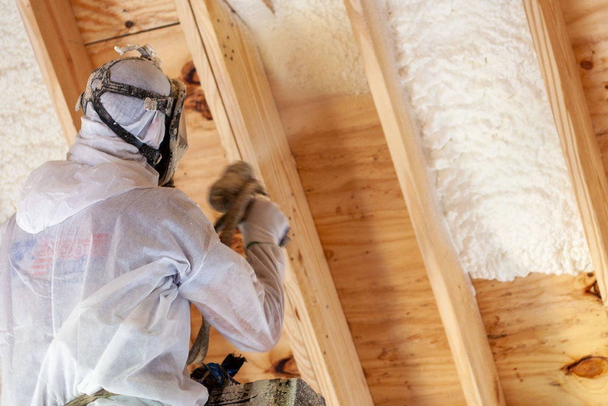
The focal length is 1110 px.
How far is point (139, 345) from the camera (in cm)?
226.8
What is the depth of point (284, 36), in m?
3.036
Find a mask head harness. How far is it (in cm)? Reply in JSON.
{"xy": [149, 102], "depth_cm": 241.7}
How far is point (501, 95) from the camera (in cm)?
288.5
